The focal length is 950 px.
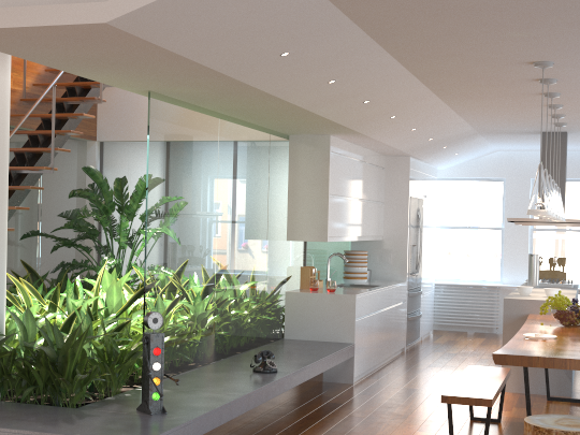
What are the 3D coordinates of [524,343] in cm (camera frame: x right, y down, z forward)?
(152, 82, 619)

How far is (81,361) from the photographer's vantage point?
18.1ft

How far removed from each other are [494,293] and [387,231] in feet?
9.53

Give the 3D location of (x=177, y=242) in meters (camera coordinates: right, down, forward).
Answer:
(-0.77, 0.17, 6.53)

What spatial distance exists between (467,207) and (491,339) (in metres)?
2.05

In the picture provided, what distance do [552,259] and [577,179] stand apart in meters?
2.40

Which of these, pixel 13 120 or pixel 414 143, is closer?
pixel 13 120

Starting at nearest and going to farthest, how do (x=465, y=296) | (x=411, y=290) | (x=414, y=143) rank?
(x=414, y=143), (x=411, y=290), (x=465, y=296)

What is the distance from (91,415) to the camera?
16.8ft

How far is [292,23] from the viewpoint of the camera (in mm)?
4828

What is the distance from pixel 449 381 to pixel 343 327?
117 cm

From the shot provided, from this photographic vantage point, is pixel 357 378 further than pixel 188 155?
Yes

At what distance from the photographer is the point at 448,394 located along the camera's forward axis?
601cm

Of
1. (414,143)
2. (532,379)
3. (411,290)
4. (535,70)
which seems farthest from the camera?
(411,290)

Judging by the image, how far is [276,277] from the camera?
28.3 ft

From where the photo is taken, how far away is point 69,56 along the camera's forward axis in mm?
4881

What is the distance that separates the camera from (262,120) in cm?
771

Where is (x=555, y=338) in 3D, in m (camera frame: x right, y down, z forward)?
(1.80, 0.82, 6.49)

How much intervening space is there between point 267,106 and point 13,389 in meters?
2.59

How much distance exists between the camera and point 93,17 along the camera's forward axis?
4052 millimetres

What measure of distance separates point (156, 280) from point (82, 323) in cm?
87

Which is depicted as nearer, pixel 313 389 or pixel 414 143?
pixel 313 389

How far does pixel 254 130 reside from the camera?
7.96 m
